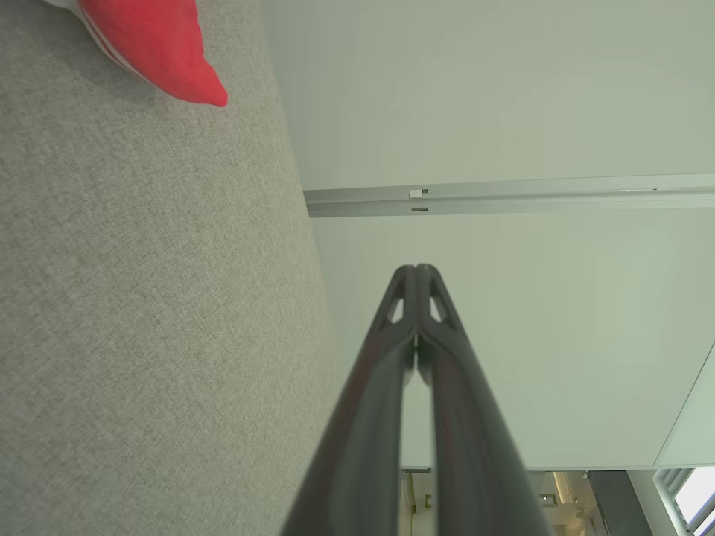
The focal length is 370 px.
[request] Pixel column 344, row 247 — depth (meters)?
[reply] around 0.813 m
[request] What's the camera depth reading for pixel column 549, row 272 (meters)?
[reply] around 0.728 m
[request] I need the actual distance from pixel column 549, row 272 to pixel column 36, row 31, not the on-screen one. (Unit: meters)
[reply] around 0.795 m
[request] I need to know which is nearer the camera, pixel column 641, row 299 or pixel column 36, row 31.
[reply] pixel column 36, row 31
[request] What's the range from the camera to pixel column 37, row 476 (meters)?
[reply] around 0.139 m
